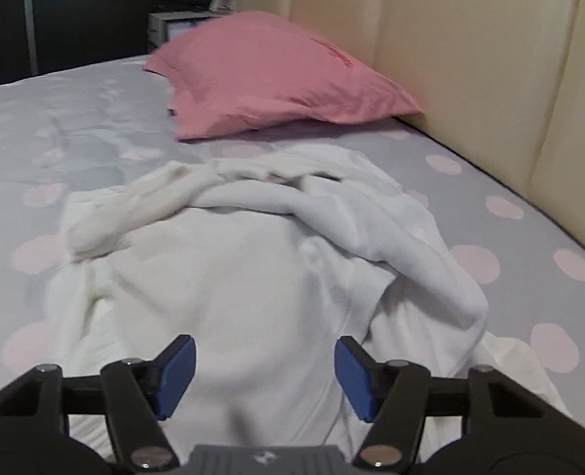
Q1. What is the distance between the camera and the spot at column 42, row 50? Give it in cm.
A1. It's about 174.8 centimeters away.

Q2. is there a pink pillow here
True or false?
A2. true

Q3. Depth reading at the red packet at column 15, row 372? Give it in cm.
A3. I can't find the red packet in this picture.

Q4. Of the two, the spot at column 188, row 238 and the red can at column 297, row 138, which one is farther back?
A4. I can't find the red can in this picture.

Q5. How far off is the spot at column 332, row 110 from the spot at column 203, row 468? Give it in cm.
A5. I get 71.1 centimeters.

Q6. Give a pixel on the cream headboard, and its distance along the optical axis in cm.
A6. column 483, row 30, 56.5 centimeters

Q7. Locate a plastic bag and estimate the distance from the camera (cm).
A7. This image doesn't seem to have a plastic bag in it.

